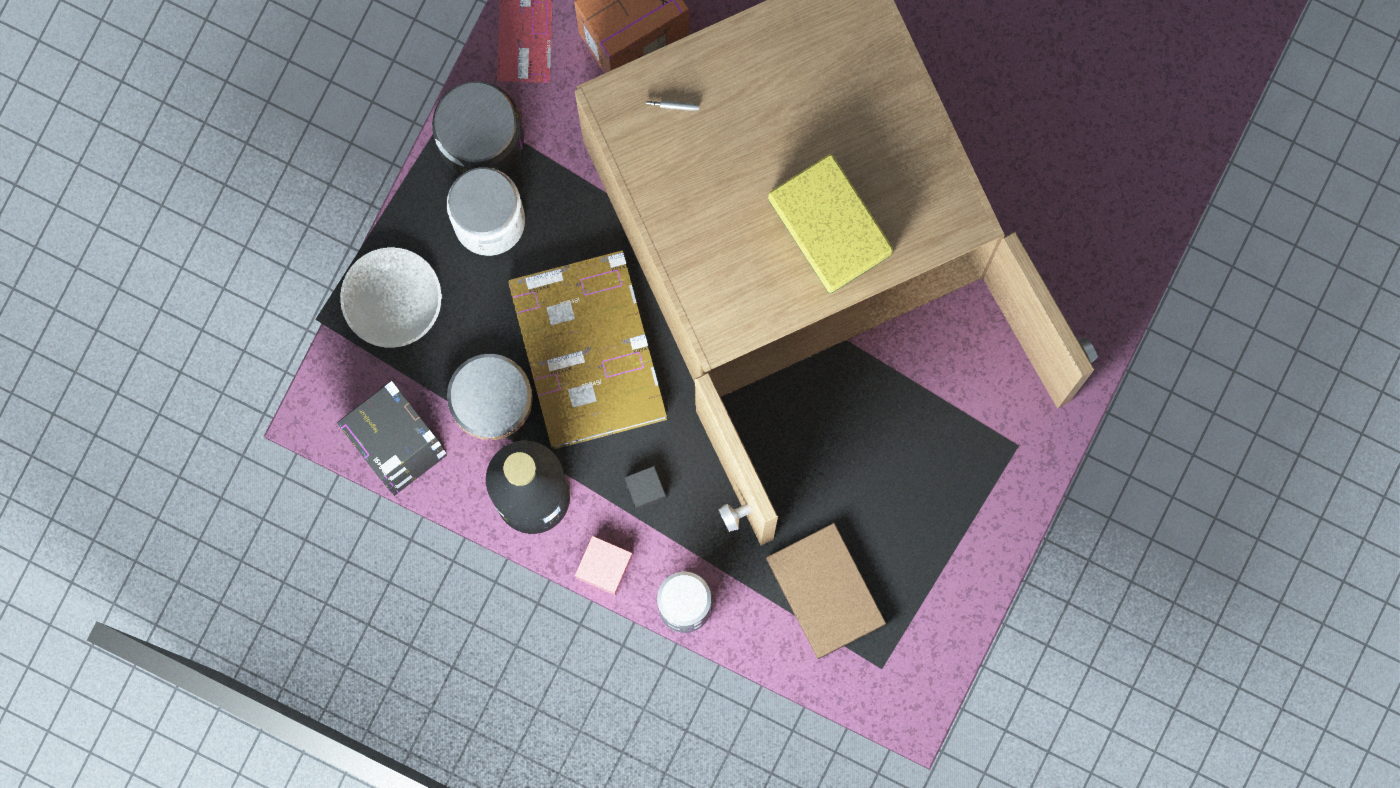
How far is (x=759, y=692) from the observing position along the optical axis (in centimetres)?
485.9

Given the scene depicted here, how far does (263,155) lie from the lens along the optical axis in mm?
4931

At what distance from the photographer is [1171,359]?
4.902 m

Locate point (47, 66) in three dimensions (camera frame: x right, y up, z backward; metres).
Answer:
(-0.767, 0.385, -4.943)

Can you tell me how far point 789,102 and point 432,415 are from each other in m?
0.529

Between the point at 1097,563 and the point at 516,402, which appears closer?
the point at 516,402

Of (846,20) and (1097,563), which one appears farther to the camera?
(1097,563)

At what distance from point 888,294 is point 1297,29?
909mm

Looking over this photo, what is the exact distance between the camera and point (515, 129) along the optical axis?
4197 mm

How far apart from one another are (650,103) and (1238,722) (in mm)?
1263

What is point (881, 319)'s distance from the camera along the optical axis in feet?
13.997

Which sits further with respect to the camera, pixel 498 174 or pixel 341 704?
pixel 341 704

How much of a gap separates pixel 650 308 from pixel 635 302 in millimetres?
34

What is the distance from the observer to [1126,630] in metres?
4.866

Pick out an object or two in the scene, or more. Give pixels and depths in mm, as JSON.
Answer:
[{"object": "jar", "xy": [477, 128], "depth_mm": 4191}, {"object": "box", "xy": [826, 591], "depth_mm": 4215}]

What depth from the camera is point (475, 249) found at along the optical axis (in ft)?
13.934

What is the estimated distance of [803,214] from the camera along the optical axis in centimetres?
396.7

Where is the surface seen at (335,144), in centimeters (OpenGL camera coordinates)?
(-42.8, 29.3, -493.2)
